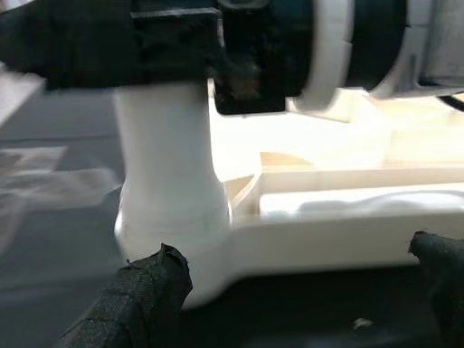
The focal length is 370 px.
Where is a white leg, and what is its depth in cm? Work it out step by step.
Position in the image: (173, 203)
Edges: (122, 193), (224, 193)
Span in the image = 224 - 122 = 102 px
Real span: about 4.8 cm
Distance from the camera = focal length * real span / span in the image = 370 * 4.8 / 102 = 17.4 cm
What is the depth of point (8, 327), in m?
0.167
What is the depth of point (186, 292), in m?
0.102
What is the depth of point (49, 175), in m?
0.279
